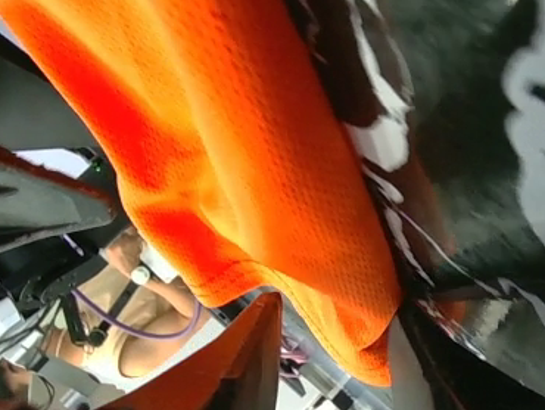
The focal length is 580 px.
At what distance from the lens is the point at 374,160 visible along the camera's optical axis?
0.300 feet

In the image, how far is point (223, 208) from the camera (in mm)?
155

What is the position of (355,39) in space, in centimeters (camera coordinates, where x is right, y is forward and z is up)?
(1.0, 6.8, 1.9)

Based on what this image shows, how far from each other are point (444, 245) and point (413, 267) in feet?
0.078

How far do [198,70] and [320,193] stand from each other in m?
0.029

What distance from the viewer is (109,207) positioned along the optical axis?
0.244 m

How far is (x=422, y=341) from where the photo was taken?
0.104 m

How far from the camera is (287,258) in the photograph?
0.367ft

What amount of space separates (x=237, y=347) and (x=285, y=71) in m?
0.051

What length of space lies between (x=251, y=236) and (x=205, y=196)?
5.2 cm

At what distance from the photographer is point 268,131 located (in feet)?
0.283

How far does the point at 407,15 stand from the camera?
2.24 inches

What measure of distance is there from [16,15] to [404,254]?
0.093 meters

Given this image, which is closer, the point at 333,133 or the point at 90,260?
the point at 333,133

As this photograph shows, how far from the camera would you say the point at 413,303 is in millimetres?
141

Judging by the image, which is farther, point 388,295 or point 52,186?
point 52,186

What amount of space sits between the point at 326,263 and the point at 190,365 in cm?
3.1

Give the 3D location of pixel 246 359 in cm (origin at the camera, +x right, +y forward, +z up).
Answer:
(-0.4, 9.8, -2.6)

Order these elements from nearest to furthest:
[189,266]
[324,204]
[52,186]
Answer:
[324,204]
[189,266]
[52,186]

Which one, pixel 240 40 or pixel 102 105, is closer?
pixel 240 40

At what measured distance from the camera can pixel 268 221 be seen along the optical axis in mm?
103

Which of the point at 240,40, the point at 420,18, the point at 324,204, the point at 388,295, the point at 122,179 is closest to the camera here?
the point at 420,18

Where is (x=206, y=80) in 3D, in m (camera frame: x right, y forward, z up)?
(-0.009, 0.082, 0.017)
